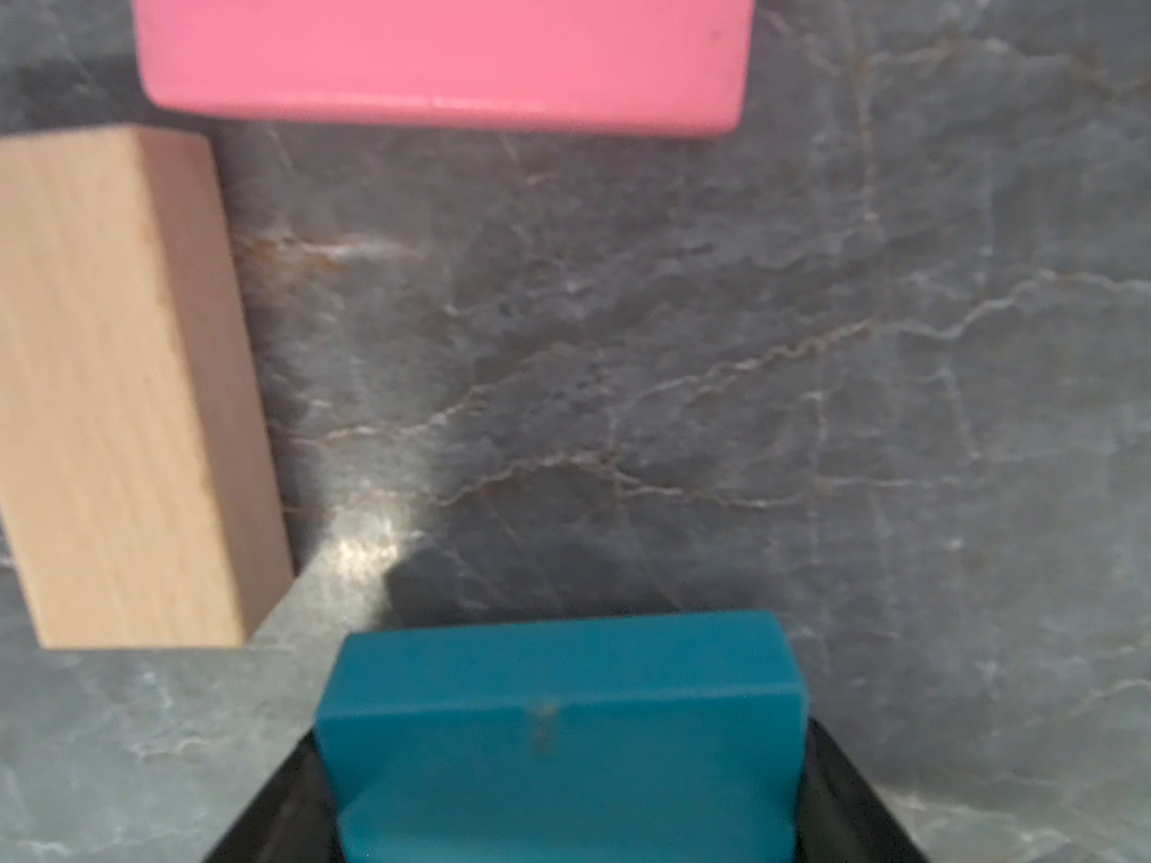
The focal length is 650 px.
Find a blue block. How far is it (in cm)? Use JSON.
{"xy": [554, 750], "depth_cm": 7.9}
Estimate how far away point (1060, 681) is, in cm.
9.2
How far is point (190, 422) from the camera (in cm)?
7.6
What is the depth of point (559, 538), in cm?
9.1
